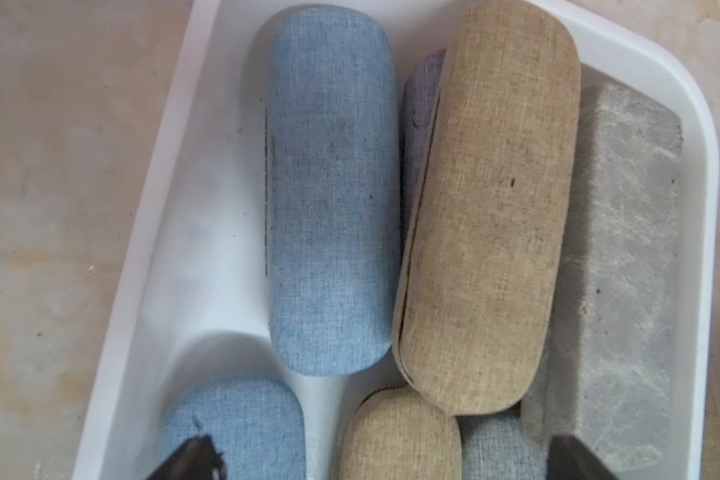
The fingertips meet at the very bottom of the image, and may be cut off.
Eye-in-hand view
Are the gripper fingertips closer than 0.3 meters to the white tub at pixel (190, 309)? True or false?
True

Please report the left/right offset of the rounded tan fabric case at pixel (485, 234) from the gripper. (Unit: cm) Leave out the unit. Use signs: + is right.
4.2

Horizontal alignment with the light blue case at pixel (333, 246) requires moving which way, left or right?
left

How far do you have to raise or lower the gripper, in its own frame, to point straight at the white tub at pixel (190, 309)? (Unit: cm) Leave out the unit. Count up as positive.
-4.6

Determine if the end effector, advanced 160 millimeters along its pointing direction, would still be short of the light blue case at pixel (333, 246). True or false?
False

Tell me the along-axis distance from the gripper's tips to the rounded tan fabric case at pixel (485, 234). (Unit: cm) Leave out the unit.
8.8

